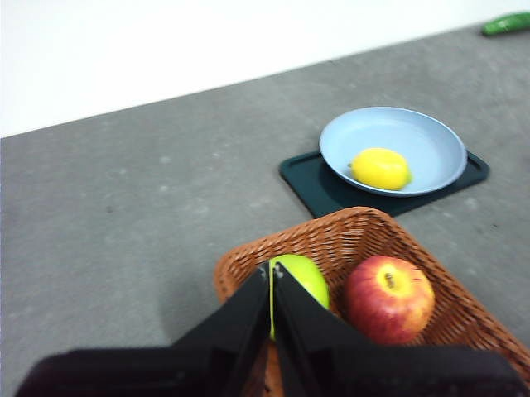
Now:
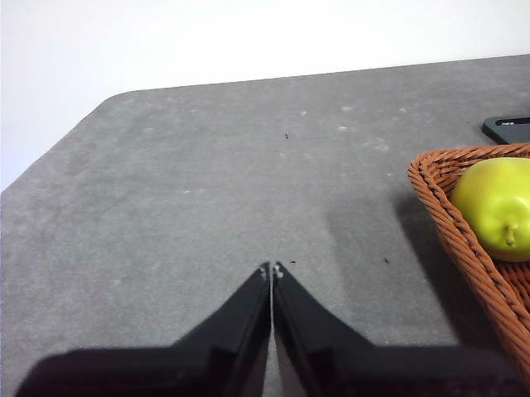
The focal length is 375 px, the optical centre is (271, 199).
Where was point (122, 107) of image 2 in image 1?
out of view
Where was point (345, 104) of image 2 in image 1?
[163, 153]
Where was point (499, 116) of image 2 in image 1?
[291, 155]
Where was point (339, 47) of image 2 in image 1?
[146, 80]
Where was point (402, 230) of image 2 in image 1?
hidden
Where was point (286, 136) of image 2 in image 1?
[108, 209]
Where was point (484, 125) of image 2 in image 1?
[280, 169]
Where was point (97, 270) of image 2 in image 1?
out of view
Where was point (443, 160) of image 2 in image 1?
[241, 258]
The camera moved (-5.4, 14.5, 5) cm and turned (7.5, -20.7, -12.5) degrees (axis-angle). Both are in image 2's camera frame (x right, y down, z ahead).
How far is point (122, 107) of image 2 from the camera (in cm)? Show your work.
Match in image 1: out of view, so can't triangulate
Estimated depth ≈ 67.5 cm
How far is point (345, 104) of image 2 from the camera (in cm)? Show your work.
Match in image 1: (163, 153)
Lens distortion: small
Without the rotation = (163, 153) rotated by (-7.5, 20.7, 12.5) degrees = (308, 196)
Parallax in y = 196 - 104 = 92 px
Pixels from centre = 196 - 199 = -3 px
Depth = (focal length * move down - pixels from centre * move ahead) / parallax = (375 * 14.5 - (-3) * 5) / 92 = (5437.5 - (-15)) / 92 = 5452.5 / 92 = 59.3 cm
